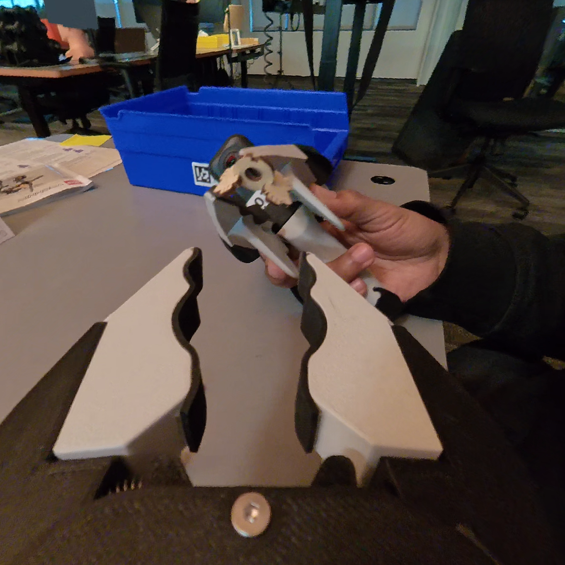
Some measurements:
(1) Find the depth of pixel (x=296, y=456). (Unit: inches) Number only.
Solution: 7.2
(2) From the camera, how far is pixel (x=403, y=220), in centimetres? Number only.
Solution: 23.9
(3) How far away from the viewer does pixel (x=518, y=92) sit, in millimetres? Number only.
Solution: 2005
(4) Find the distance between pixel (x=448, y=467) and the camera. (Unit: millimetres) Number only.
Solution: 63
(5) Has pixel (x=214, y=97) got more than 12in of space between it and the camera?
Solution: yes
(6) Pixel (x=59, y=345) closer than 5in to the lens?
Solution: no
